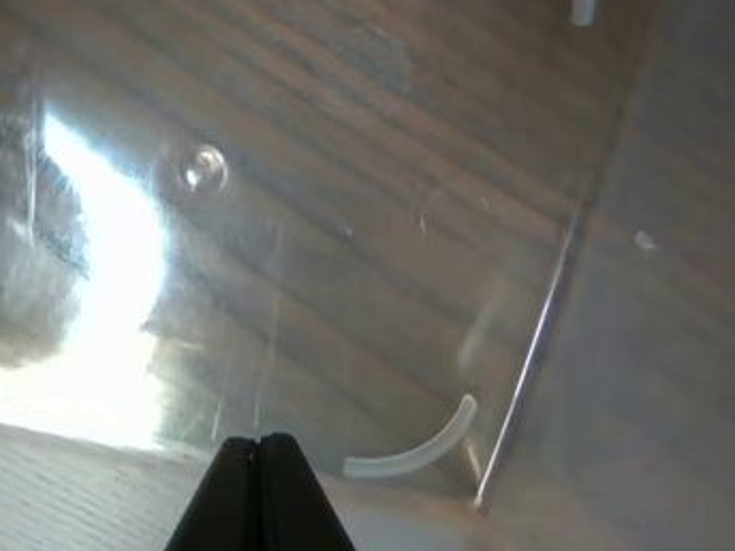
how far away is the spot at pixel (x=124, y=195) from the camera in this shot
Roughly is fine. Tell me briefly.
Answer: Measured from the camera, the spot at pixel (x=124, y=195) is 16 cm away.
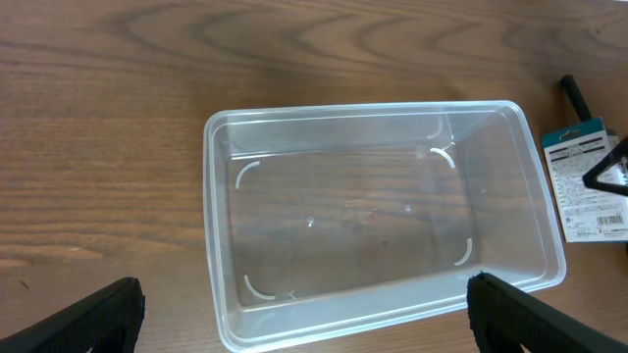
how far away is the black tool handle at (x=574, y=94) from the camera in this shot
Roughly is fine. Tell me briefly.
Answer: Measured from the camera, the black tool handle at (x=574, y=94) is 46 cm away.
